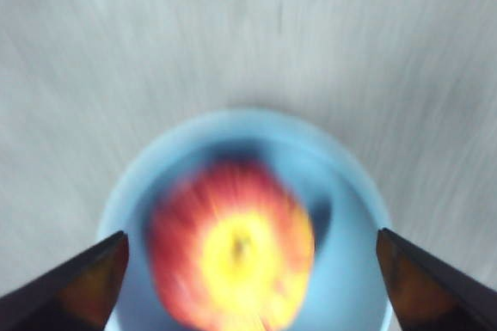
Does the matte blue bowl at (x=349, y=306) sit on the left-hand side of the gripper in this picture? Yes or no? No
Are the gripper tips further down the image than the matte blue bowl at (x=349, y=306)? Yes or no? No.
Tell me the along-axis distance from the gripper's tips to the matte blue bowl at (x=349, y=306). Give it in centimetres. 3.8 centimetres from the fingertips.
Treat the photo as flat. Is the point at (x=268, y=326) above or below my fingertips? The point at (x=268, y=326) appears below the fingertips in the photo.
